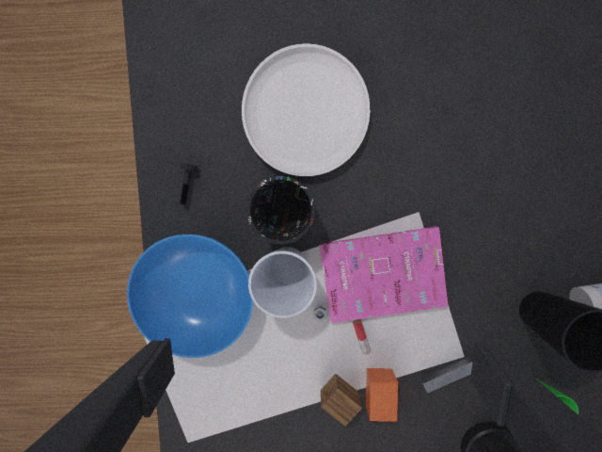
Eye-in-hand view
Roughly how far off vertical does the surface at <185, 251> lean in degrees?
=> approximately 53°
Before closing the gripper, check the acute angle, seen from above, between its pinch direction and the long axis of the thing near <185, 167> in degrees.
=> approximately 78°
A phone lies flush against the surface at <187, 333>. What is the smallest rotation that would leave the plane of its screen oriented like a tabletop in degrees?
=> approximately 49°
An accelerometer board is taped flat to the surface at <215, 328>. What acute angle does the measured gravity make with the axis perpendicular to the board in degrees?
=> approximately 43°
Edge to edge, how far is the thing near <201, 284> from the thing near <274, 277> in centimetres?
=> approximately 1 centimetre
